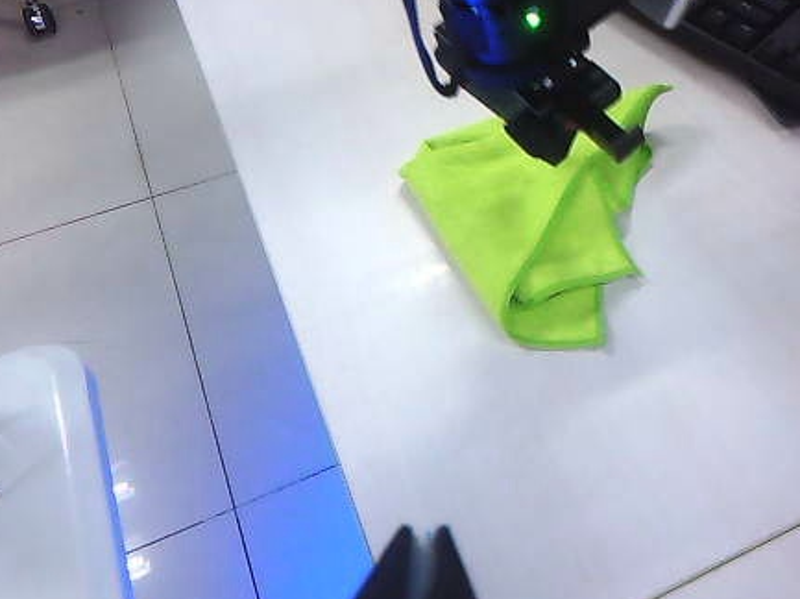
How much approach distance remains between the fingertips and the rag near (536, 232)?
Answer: 0.370 m more.
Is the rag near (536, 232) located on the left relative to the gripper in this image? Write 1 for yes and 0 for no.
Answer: 0
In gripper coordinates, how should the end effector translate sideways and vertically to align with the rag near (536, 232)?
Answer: You'd move 0.024 m to the right and 0.199 m down.
